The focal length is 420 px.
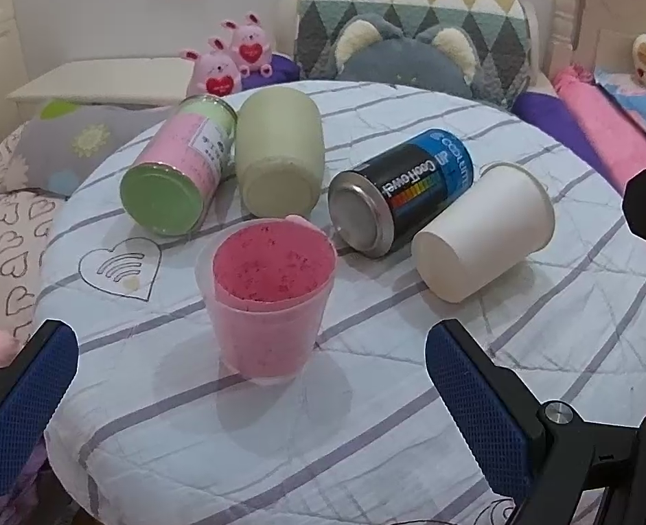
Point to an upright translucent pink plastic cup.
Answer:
[270,300]

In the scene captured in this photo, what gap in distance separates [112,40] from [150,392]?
5.569 feet

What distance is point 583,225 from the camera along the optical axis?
33.6 cm

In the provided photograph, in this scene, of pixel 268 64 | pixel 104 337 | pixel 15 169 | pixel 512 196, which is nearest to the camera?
pixel 104 337

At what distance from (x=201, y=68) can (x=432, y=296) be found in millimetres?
681

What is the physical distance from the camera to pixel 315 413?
0.702 feet

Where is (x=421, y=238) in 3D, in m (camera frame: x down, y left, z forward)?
(-0.014, -0.063, 0.266)

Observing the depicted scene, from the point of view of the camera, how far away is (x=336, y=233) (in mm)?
324

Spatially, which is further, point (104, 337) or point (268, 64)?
point (268, 64)

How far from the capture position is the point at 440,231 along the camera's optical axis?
25.1cm

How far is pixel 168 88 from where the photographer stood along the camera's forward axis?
1.168 m

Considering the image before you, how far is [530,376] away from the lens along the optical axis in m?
0.229

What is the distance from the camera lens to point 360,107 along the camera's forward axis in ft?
1.621

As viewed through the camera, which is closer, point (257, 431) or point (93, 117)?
point (257, 431)

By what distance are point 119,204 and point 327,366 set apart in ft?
0.743

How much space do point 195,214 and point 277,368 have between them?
135 millimetres

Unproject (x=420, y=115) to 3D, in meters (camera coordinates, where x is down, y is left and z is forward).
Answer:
(-0.173, -0.123, 0.484)

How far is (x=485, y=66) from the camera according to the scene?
3.202 ft
